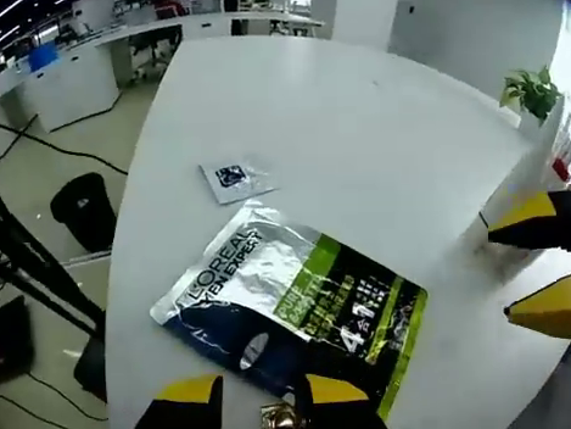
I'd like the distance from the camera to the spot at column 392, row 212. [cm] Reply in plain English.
Seen from the camera, the spot at column 392, row 212 lies at a depth of 22.2 cm.

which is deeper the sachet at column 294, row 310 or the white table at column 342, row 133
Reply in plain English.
As for the sachet at column 294, row 310 and the white table at column 342, row 133, the farther away is the white table.

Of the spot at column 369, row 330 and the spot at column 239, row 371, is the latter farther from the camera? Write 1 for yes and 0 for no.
0

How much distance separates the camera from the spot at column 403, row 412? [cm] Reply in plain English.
From where the picture was taken, the spot at column 403, row 412 is about 11.2 cm away.

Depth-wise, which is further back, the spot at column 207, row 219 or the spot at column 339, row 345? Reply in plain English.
From the camera's viewpoint, the farther of the spot at column 207, row 219 and the spot at column 339, row 345 is the spot at column 207, row 219.

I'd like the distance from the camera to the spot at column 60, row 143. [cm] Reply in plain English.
The depth of the spot at column 60, row 143 is 156.4 cm.

